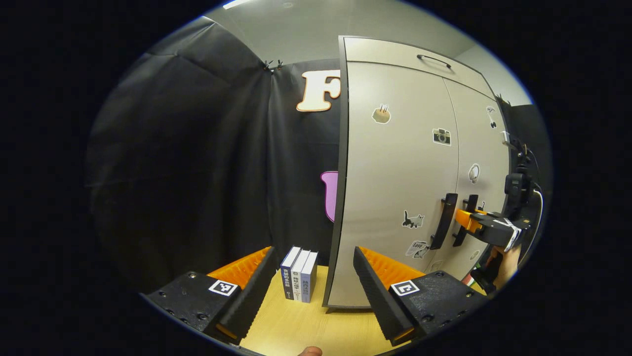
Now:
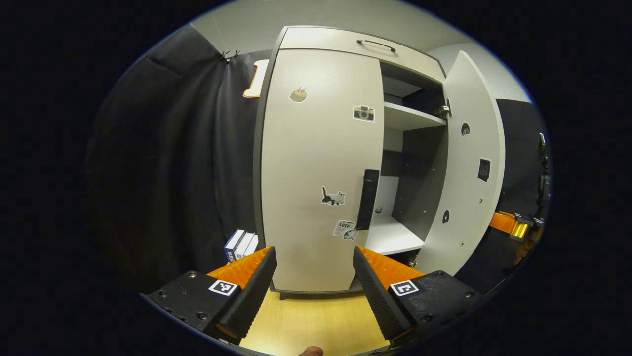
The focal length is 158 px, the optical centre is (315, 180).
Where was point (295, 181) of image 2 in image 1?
[379, 205]
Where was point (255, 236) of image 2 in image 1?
[311, 253]
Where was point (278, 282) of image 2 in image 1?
[333, 298]
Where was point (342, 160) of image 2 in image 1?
[424, 184]
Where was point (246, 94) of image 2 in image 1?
[299, 107]
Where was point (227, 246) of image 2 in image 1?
[283, 264]
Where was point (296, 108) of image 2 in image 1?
[380, 128]
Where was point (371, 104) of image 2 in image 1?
[447, 126]
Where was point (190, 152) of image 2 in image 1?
[243, 166]
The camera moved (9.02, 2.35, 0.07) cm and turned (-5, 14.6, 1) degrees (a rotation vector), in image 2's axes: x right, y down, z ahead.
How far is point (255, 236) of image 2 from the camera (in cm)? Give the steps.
Match in image 1: (311, 253)
Lens distortion: too large to triangulate
Estimated depth ≈ 57.4 cm
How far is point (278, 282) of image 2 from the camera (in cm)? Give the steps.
Match in image 1: (333, 298)
Lens distortion: too large to triangulate
Estimated depth ≈ 38.5 cm
